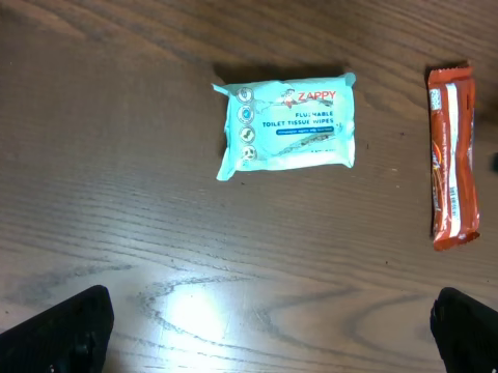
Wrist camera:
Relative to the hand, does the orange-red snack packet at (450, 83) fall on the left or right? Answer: right
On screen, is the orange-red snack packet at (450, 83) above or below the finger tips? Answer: Above
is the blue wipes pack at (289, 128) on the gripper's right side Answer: Yes
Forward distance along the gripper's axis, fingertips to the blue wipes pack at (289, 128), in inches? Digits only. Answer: 7.8
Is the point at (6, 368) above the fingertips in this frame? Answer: No
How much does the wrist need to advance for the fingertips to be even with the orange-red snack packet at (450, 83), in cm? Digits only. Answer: 27.3
